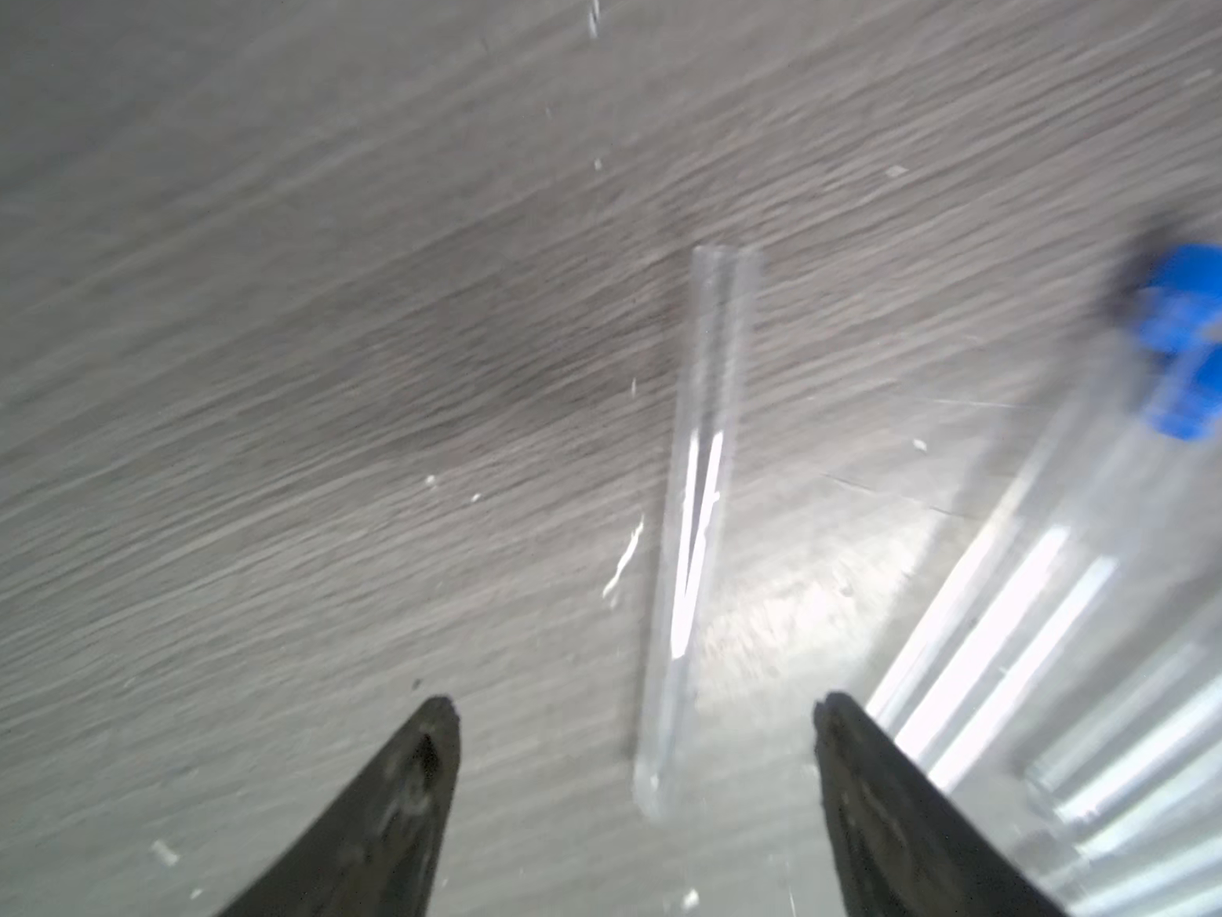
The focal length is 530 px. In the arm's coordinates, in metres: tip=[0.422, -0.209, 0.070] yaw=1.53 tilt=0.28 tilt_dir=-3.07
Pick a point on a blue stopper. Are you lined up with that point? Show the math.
Blue stopper: pixel (1205, 281)
Going straight down, the gripper lands at: (624, 586)
Offset right in the picture ~ 0.130 m
Offset up in the picture ~ 0.075 m
Picture right, in the arm's axes = (cos(yaw), sin(yaw)) = (cos(1.53), sin(1.53)) = (0.041, 0.999)
Picture up, in the arm's axes = (-sin(yaw), cos(yaw)) = (-0.999, 0.041)
Move = offset right * picture right + offset up * picture up = 0.130 * (0.041, 0.999) + 0.075 * (-0.999, 0.041) = (-0.070, 0.133) m
New position = tip + move = (0.422, -0.209) + (-0.070, 0.133) = (0.352, -0.076) m
Distance to move = sqrt((-0.070)**2 + 0.133**2) = 0.150 m
Lined up (within 0.02 m)? 0.150 >= 0.02, so no
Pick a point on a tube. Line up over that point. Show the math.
Tube: pixel (725, 267)
Going straight down, the gripper lands at: (624, 586)
Offset right in the picture ~ 0.026 m
Offset up in the picture ~ 0.080 m
Picture right, in the arm's axes = (cos(yaw), sin(yaw)) = (cos(1.53), sin(1.53)) = (0.041, 0.999)
Picture up, in the arm's axes = (-sin(yaw), cos(yaw)) = (-0.999, 0.041)
Move = offset right * picture right + offset up * picture up = 0.026 * (0.041, 0.999) + 0.080 * (-0.999, 0.041) = (-0.079, 0.029) m
New position = tip + move = (0.422, -0.209) + (-0.079, 0.029) = (0.343, -0.180) m
Distance to move = sqrt((-0.079)**2 + 0.029**2) = 0.084 m
Lined up before the move (within 0.02 m)? 0.084 >= 0.02, so no
